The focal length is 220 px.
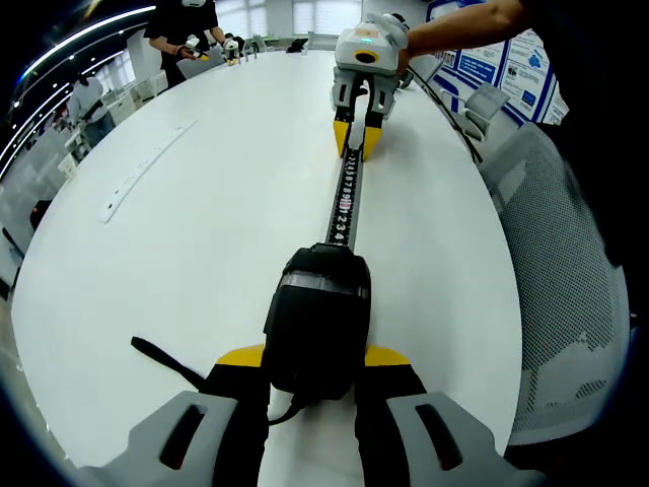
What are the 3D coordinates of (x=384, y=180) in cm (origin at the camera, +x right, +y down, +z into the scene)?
(8.3, -8.6, 25.6)

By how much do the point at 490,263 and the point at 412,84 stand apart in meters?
0.793

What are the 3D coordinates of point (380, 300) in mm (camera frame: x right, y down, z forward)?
(52, 45, 174)

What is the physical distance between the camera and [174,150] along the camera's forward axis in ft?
0.984

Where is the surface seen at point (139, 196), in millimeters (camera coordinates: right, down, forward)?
(-278, -79, 238)

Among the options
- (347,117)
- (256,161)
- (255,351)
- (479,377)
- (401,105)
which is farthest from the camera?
(401,105)

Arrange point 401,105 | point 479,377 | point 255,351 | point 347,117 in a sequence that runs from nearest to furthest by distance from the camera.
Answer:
1. point 255,351
2. point 479,377
3. point 347,117
4. point 401,105

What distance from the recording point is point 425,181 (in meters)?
0.261

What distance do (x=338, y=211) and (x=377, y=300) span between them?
95 mm

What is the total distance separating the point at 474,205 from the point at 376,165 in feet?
0.505

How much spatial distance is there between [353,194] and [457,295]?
0.505 ft

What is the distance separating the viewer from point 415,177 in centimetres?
26.4

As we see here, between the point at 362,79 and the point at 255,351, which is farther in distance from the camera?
the point at 362,79

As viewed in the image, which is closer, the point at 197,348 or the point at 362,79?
the point at 197,348

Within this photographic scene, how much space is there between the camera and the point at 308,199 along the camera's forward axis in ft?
0.760

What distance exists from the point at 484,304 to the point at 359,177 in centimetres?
20.6

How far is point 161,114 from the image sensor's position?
1.453ft

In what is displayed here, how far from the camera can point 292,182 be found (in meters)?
0.246

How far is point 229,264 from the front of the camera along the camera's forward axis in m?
0.187

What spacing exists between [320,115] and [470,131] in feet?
5.569

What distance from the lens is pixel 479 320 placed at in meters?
0.163

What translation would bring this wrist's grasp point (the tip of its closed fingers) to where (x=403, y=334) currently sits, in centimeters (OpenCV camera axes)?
(6.6, 1.4, 4.4)

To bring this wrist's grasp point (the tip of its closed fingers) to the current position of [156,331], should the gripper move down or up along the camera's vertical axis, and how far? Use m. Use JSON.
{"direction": "down", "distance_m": 0.020}

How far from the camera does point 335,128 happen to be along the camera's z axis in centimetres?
24.6

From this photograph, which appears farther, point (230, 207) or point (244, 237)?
point (230, 207)

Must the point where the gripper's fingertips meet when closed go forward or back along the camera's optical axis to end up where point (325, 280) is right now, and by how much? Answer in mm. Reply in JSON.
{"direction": "back", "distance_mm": 26}

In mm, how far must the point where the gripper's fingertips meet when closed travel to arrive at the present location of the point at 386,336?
68
